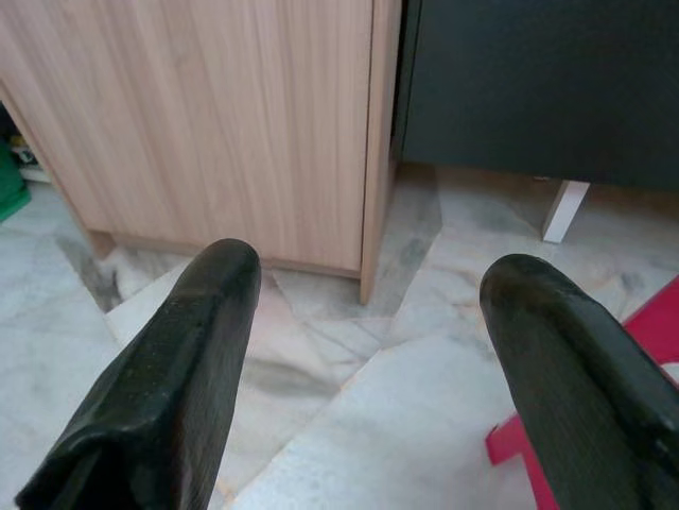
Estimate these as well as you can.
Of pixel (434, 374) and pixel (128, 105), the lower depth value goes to pixel (128, 105).
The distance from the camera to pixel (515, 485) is 24 inches.
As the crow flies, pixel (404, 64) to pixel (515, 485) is 25 inches.
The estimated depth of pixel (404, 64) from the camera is 26 inches.
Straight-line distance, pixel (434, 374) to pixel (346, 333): 7 inches.
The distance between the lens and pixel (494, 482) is 24 inches.
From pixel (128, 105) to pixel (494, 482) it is 30 inches.
